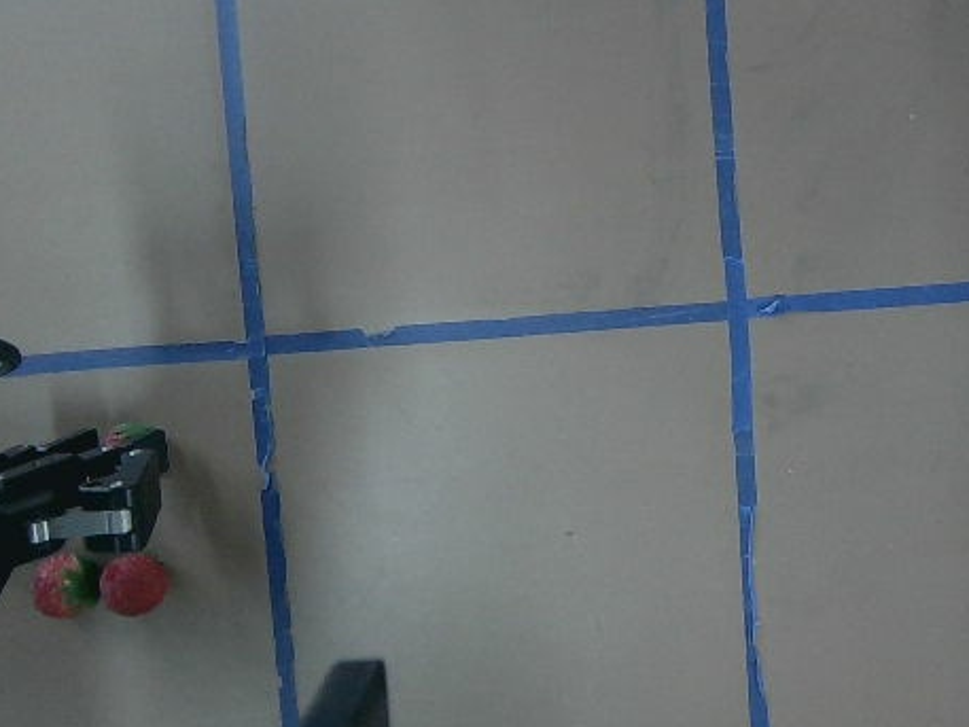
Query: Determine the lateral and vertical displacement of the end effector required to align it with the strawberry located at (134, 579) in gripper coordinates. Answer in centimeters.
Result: Left by 24.6 centimeters, then down by 10.0 centimeters.
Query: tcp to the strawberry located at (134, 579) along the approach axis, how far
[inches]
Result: Approximately 12.1 inches.
